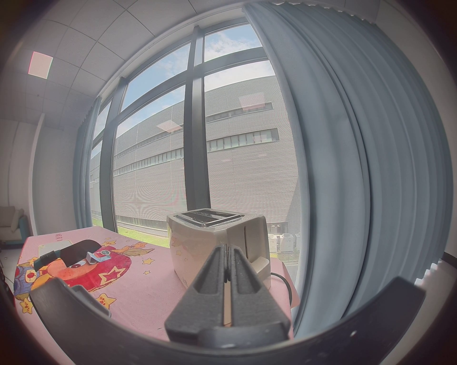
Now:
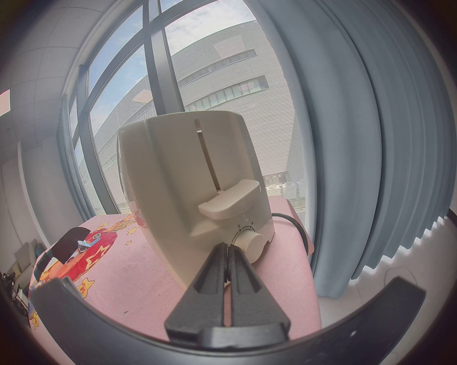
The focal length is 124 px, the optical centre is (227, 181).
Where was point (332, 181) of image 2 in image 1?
[321, 247]
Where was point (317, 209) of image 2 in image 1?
[307, 268]
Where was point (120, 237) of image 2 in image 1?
[136, 264]
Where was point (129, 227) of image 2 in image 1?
[143, 256]
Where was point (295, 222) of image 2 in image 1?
[285, 280]
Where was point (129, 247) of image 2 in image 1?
[148, 276]
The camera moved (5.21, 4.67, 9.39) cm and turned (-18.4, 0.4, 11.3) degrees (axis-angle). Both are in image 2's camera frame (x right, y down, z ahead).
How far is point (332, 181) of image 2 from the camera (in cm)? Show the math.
In image 1: (321, 247)
Lens distortion: too large to triangulate
Estimated depth: about 29.7 cm
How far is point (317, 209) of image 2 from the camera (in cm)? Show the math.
In image 1: (307, 268)
Lens distortion: too large to triangulate
Estimated depth: about 37.7 cm
